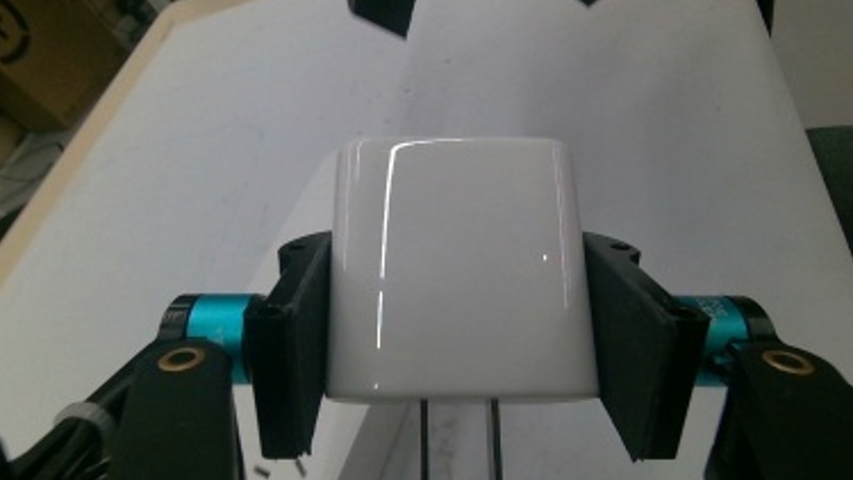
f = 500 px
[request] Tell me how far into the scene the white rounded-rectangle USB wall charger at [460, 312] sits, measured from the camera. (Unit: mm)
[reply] 91 mm
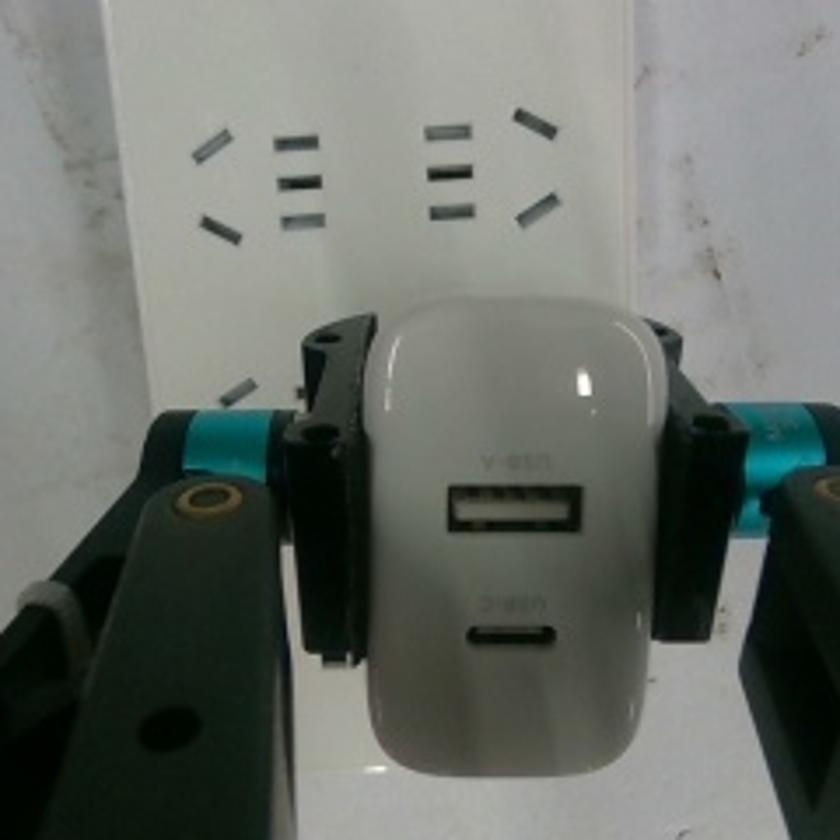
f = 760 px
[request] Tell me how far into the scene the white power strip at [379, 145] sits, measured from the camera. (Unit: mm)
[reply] 124 mm
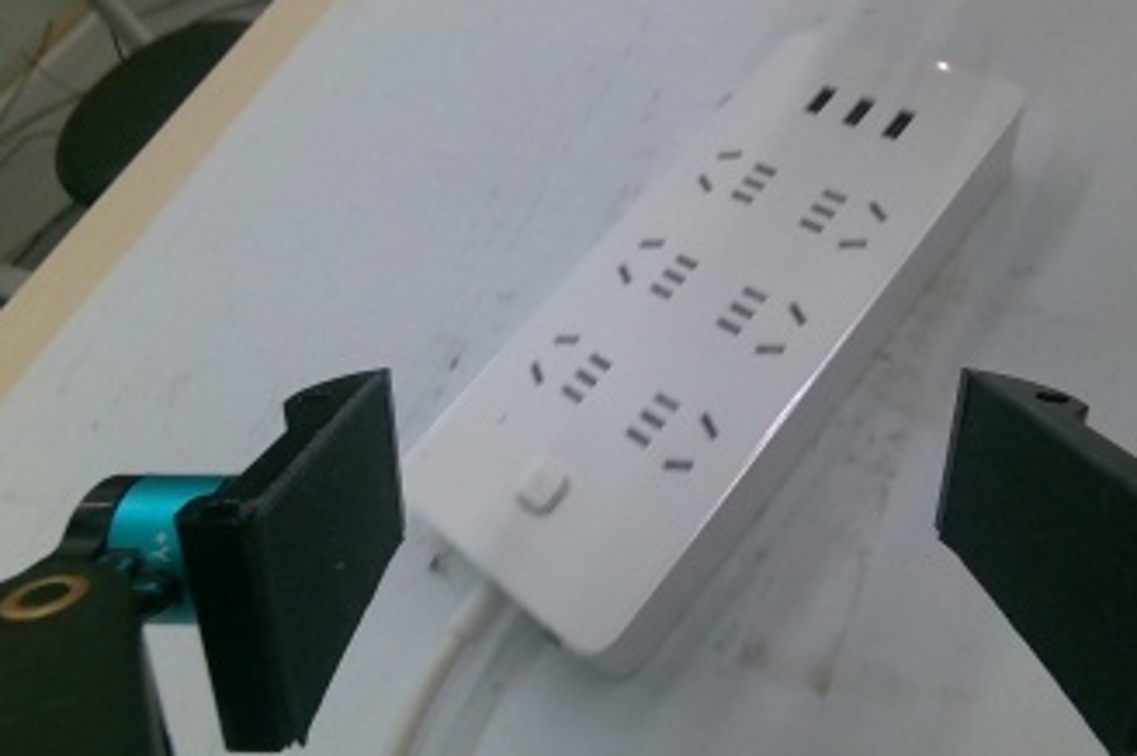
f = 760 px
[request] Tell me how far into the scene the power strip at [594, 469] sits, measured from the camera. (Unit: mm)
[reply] 205 mm
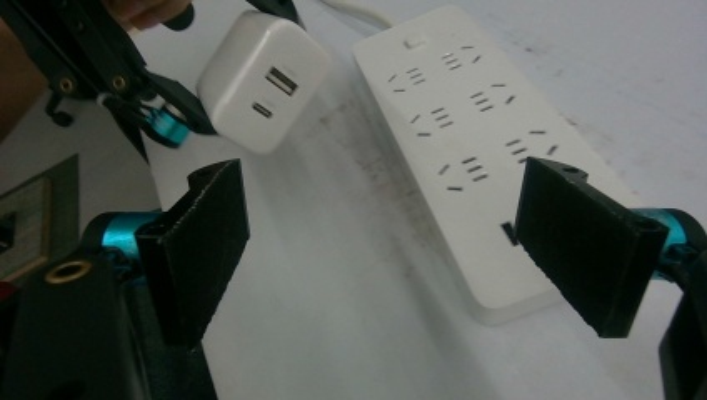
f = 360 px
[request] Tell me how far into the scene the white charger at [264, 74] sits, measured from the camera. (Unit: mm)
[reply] 147 mm
